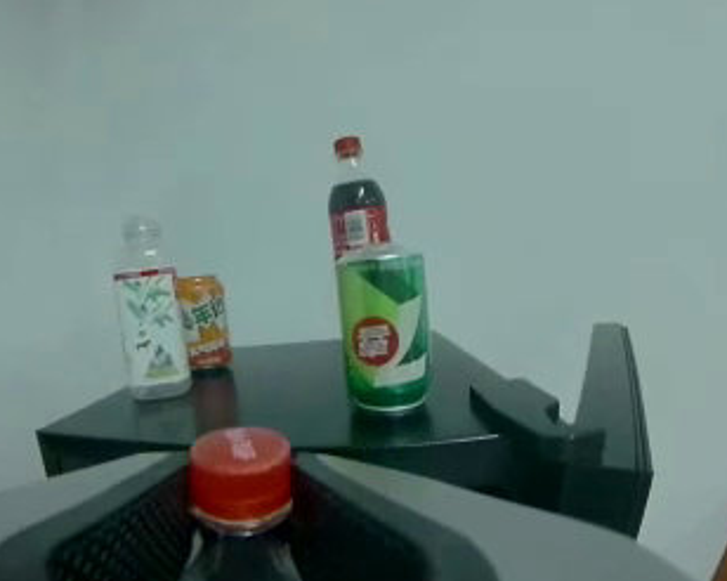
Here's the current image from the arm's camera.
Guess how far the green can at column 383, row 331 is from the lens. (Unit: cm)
Depth: 24.2 centimeters.
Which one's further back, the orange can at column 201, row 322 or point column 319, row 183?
The farther one is point column 319, row 183.
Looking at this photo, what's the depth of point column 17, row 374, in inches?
I'd say 23.0 inches.
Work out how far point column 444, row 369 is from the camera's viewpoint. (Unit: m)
0.339 meters or so.
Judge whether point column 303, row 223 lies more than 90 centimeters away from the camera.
no
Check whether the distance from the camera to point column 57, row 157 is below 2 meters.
yes
